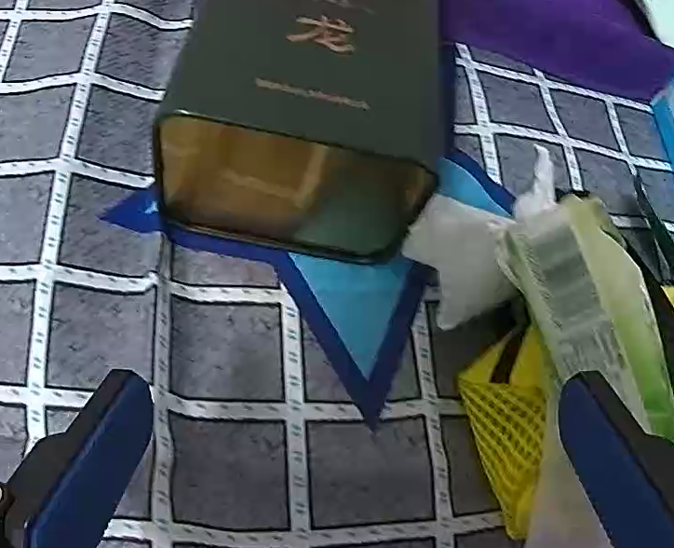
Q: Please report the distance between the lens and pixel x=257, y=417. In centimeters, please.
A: It's about 16.7 cm away.
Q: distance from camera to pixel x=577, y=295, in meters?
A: Depth: 0.140 m.
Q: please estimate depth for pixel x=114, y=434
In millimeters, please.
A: Estimated at 96 mm.
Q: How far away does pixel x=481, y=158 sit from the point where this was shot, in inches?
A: Maybe 9.1 in.
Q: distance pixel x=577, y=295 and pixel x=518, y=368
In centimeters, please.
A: About 4.0 cm.
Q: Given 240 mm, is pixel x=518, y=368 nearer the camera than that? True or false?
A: True.
